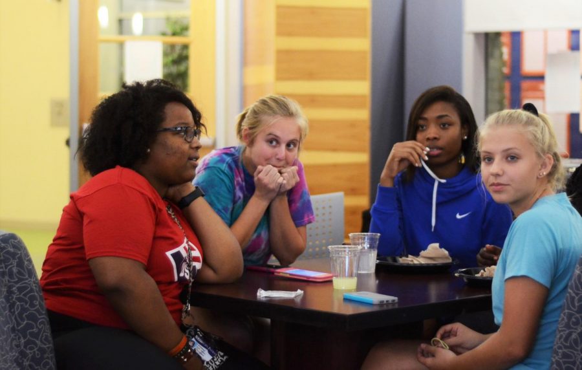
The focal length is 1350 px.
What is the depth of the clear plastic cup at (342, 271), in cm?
336.7
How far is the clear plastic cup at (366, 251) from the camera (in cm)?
388.9
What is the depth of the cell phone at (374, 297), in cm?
304.4
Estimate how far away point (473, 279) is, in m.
3.493
